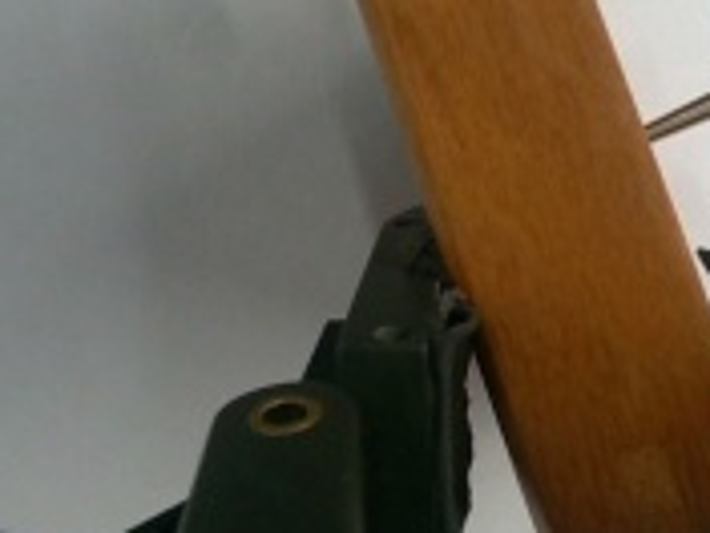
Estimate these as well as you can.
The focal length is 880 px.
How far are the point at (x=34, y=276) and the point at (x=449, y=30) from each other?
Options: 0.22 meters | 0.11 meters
0.11 meters

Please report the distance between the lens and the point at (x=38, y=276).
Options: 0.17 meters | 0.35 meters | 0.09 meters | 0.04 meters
0.17 meters

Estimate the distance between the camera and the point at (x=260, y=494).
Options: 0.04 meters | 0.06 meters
0.06 meters

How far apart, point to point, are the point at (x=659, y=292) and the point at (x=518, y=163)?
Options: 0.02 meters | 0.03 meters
0.02 meters

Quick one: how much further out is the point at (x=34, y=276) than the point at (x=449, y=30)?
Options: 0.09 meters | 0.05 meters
0.09 meters

